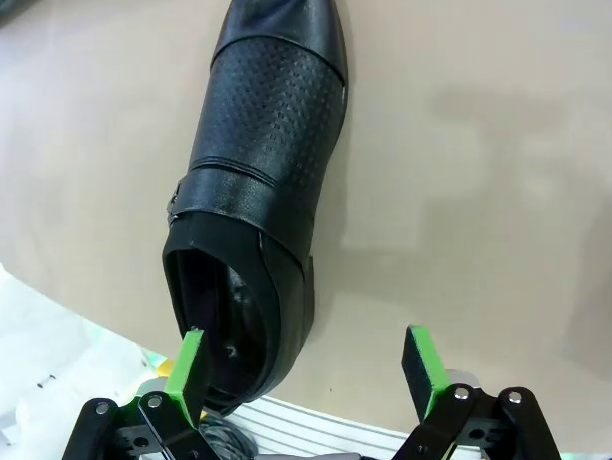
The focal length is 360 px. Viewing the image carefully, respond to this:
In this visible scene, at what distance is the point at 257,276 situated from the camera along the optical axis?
159 millimetres

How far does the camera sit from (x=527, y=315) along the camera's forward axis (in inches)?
7.94

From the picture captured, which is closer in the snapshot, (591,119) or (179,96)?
(591,119)

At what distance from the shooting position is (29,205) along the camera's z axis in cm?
37.5

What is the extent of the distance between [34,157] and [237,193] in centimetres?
35.6

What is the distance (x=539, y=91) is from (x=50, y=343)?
67.8 centimetres

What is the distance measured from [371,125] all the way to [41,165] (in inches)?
14.76

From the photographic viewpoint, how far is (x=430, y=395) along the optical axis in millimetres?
96

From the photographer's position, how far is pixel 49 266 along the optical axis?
15.28 inches

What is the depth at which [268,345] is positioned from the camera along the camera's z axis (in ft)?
0.57

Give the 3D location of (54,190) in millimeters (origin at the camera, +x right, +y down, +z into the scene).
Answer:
(-285, -46, 341)

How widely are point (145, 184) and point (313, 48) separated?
188 millimetres

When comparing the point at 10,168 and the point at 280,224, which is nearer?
the point at 280,224

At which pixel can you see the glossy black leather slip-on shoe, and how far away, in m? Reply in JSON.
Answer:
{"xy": [265, 156], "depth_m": 0.165}

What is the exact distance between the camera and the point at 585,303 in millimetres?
184

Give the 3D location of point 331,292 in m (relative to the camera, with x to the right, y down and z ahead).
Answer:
(0.018, 0.044, 0.249)

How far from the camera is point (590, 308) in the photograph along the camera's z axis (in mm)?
183

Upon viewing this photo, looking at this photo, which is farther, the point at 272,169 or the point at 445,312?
the point at 445,312
